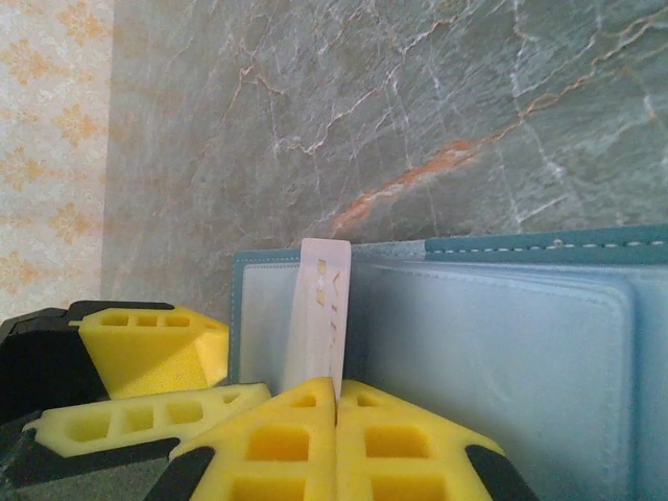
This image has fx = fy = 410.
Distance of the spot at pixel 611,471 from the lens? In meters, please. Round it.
0.06 m

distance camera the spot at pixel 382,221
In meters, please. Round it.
0.11 m

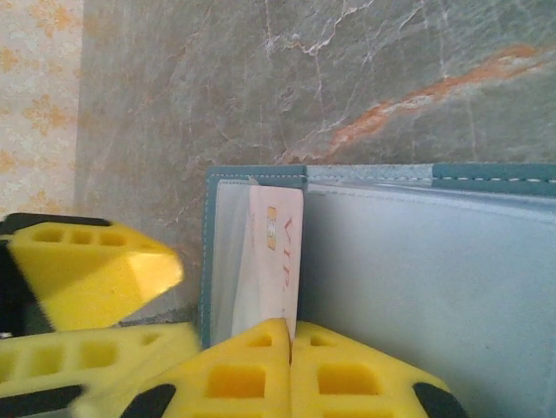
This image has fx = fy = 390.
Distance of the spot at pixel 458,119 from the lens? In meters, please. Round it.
0.07 m

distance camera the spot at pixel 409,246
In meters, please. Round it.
0.08 m

